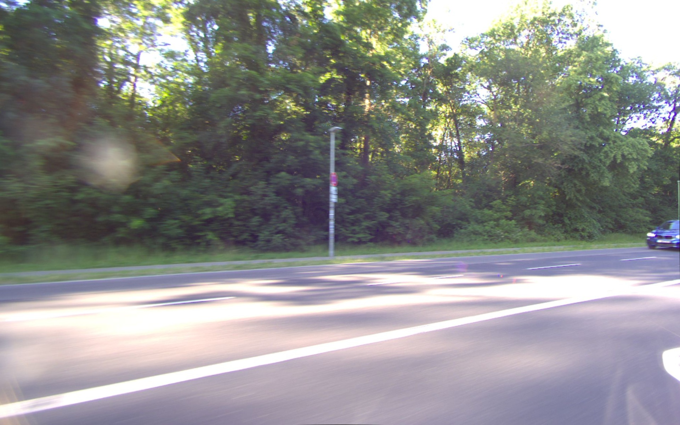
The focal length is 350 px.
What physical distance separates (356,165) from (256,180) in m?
5.26

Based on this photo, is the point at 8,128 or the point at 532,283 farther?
the point at 8,128

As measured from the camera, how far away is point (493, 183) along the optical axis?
94.6ft

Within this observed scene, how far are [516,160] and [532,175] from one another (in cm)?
215

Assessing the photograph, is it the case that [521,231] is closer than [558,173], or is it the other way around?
[521,231]

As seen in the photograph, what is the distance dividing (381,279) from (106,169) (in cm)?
1207

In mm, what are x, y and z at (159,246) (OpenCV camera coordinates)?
(-7192, 1195, 13704)

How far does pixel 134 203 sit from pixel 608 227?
3870 centimetres

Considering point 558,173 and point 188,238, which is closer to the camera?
point 188,238

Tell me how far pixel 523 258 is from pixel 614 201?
110 feet

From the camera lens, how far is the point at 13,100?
12.2 meters

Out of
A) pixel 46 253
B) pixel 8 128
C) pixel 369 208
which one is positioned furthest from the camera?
pixel 369 208

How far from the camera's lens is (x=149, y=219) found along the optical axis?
1371 centimetres

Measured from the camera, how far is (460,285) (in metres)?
7.67

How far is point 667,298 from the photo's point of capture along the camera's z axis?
6.74 meters

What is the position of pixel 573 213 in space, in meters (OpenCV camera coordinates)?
(18.52, -0.09, 27.99)

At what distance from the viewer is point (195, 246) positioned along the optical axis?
14.6 metres

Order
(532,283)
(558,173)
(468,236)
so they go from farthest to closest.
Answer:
(558,173)
(468,236)
(532,283)

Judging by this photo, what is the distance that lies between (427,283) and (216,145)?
43.7 ft

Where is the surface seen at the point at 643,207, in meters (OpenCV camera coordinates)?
(31.76, -0.79, 36.82)

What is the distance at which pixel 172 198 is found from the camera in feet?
52.7

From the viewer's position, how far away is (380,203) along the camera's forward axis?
60.9 feet

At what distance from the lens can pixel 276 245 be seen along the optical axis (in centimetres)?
1609
